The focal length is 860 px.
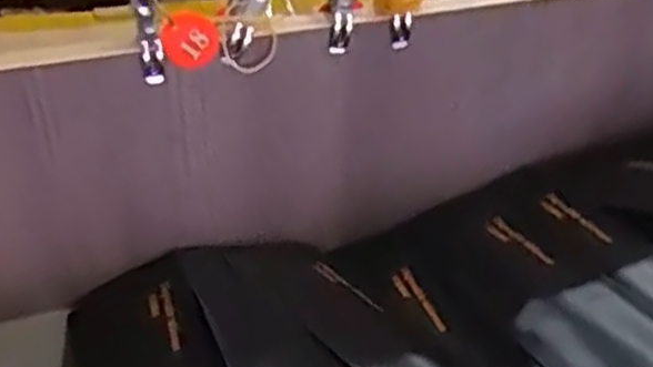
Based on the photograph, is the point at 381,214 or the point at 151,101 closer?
the point at 151,101

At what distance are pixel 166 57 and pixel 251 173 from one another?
115 millimetres

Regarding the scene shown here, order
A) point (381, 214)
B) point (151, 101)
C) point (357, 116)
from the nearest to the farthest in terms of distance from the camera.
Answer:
point (151, 101)
point (357, 116)
point (381, 214)

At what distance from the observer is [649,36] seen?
0.634m

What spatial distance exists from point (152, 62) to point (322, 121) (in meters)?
0.127

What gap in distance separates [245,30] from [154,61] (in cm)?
5.9

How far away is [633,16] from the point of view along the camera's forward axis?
0.625 m

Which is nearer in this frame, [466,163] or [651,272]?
[651,272]

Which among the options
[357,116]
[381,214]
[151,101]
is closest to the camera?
[151,101]

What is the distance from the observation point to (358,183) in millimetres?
650

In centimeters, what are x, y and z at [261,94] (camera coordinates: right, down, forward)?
(-4.2, -5.8, 57.1)

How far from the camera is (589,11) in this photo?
61.8cm

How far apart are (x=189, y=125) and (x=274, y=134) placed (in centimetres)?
6.0

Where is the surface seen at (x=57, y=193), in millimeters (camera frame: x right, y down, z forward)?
(-178, 7, 580)

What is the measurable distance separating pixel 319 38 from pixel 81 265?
23.4cm

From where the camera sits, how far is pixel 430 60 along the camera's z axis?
0.601m

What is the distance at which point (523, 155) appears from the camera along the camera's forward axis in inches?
26.50

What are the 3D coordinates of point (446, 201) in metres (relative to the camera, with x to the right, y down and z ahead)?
(0.096, 0.014, 0.676)

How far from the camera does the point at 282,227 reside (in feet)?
2.140

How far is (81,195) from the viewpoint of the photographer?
23.11 inches

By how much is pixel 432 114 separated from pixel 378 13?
0.102 m

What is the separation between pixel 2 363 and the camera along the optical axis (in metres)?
0.588
